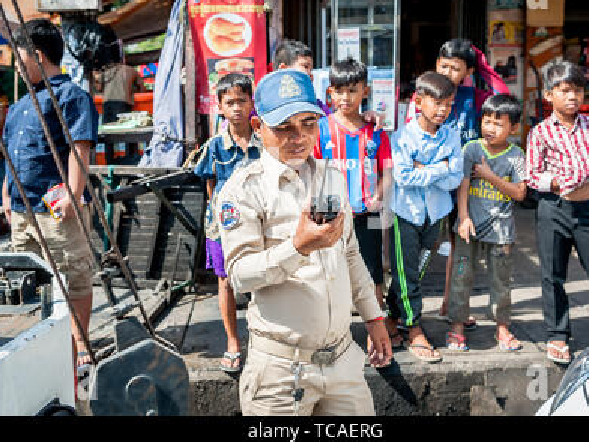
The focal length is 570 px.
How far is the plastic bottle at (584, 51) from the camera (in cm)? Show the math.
Edge pixels: (584, 37), (583, 65)
Physical size ≈ 41.2 cm
Size in the image = √((584 - 583)² + (65 - 37)²) = 28 px
Depth = focal length × physical size / size in the image = 570 × 41.2 / 28 = 838.7 cm
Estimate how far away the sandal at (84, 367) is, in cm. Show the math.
Edge pixels: (83, 351), (83, 378)
Physical size ≈ 16.2 cm
Size in the image = 378 - 351 = 27 px
Depth = focal length × physical size / size in the image = 570 × 16.2 / 27 = 342.0 cm
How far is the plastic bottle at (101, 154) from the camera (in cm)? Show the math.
Edge pixels: (100, 143), (100, 165)
Physical size ≈ 20.2 cm
Size in the image = 165 - 143 = 22 px
Depth = focal length × physical size / size in the image = 570 × 20.2 / 22 = 523.4 cm
